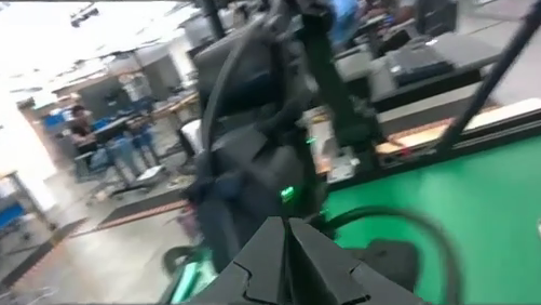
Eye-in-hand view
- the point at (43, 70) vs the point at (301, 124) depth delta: 14ft
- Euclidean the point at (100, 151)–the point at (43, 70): 4ft
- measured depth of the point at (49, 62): 15ft
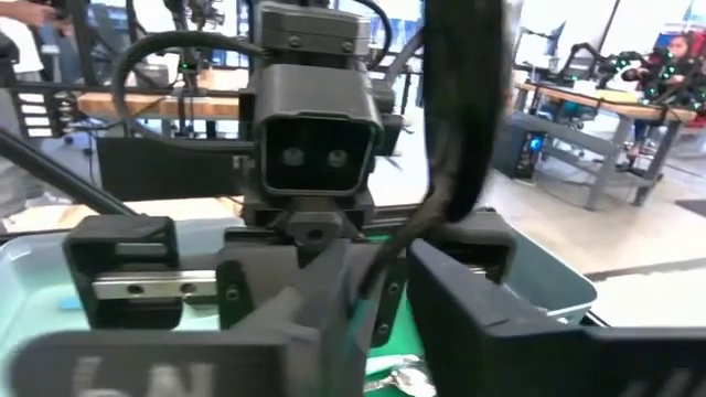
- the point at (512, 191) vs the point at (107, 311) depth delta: 9ft
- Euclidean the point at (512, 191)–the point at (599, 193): 2ft
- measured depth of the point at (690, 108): 9ft
